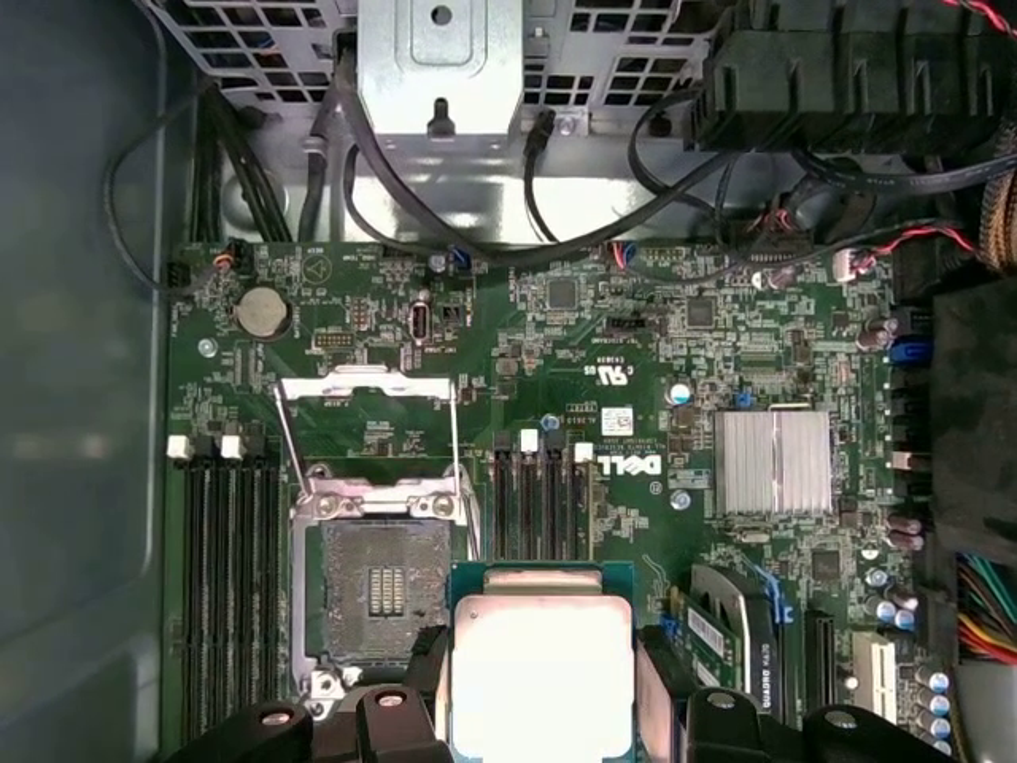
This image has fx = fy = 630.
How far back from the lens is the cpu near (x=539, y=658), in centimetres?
14.7 cm
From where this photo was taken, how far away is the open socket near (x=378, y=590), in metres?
0.255 m
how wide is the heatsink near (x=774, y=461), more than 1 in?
yes
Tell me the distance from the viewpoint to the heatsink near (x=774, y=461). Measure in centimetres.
25.6 cm
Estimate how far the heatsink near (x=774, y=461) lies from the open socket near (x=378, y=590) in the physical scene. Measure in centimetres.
16.9 cm
